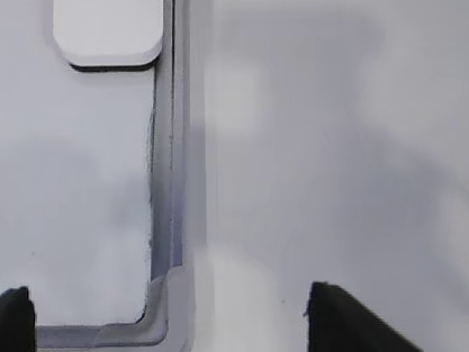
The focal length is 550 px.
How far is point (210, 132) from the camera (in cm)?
32.9
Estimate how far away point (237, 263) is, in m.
0.299
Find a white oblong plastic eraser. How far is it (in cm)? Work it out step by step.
Position in the image: (109, 8)
Endpoints: (52, 12), (163, 12)
Size in the image = 163 - 52 = 111 px
True size ~ 6.2 cm
Distance = focal length * true size / size in the image = 550 * 6.2 / 111 = 30.7 cm
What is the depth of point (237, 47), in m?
0.350
